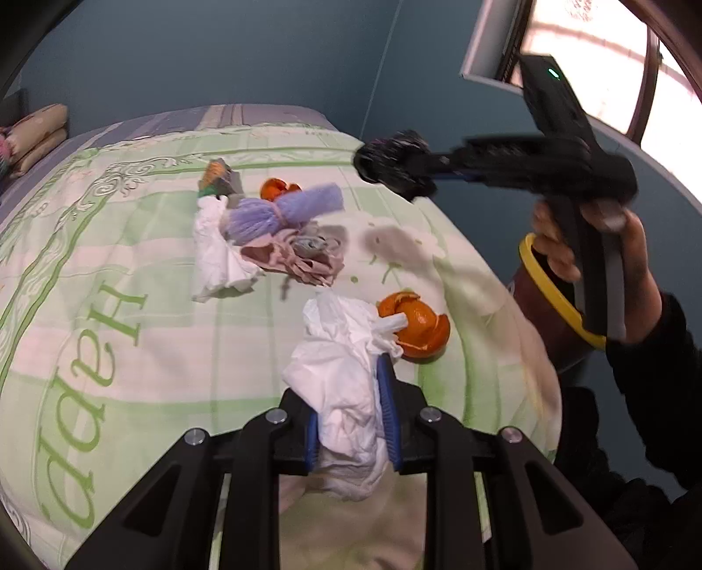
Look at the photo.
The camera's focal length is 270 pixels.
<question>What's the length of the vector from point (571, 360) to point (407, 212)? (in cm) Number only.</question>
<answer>37.0</answer>
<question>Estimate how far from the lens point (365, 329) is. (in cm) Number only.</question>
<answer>12.8</answer>
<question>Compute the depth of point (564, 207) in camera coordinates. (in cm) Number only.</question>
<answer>14.0</answer>
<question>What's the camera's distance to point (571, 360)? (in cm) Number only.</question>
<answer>33.0</answer>
